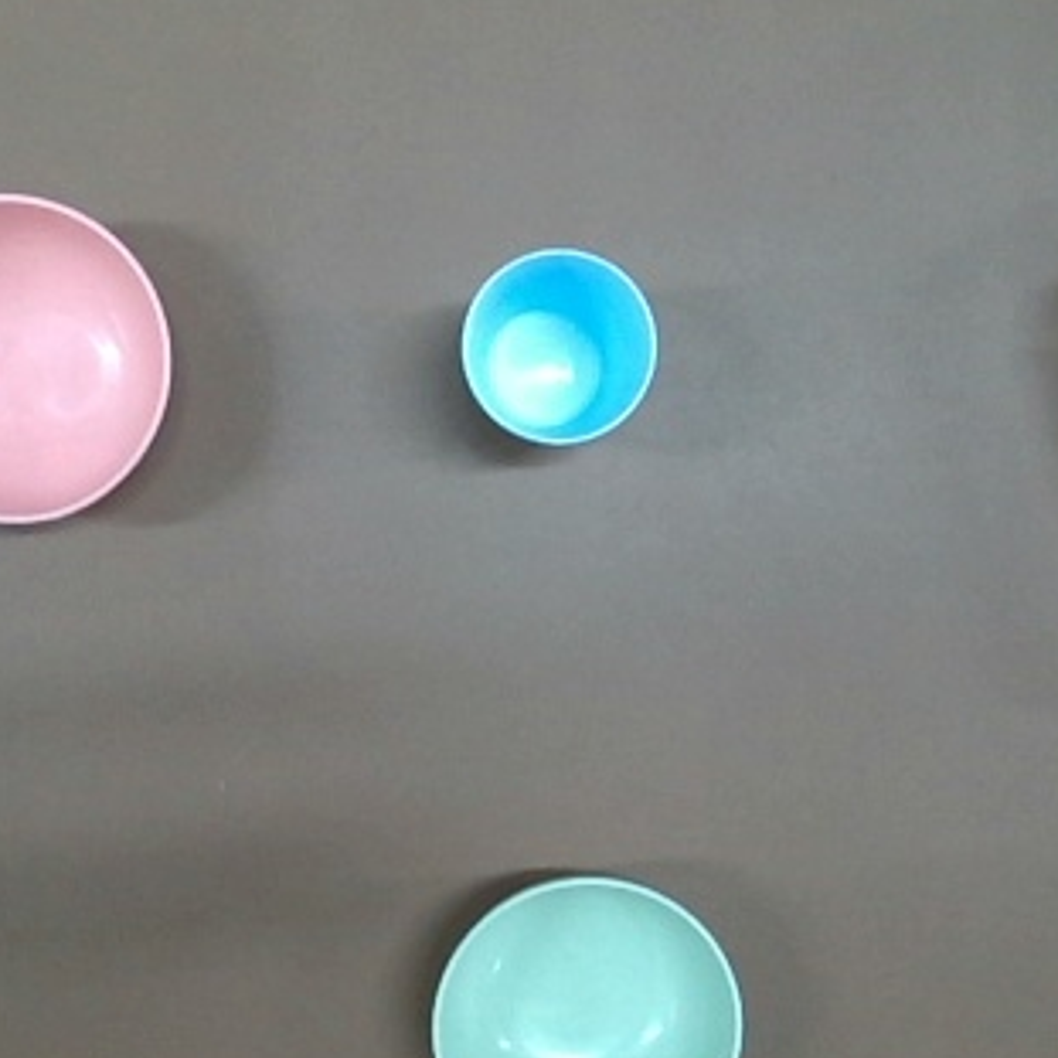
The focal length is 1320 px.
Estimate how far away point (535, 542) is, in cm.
60.5
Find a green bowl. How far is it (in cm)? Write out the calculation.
Position in the image: (590, 1022)
Edges: (433, 1027), (743, 1027)
Apparent size = 743 − 433 = 310 px
Real size ≈ 13.8 cm
Distance from the camera = focal length × real size / apparent size = 1320 × 13.8 / 310 = 58.8 cm
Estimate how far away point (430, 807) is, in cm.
61.5
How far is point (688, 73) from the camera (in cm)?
58.8
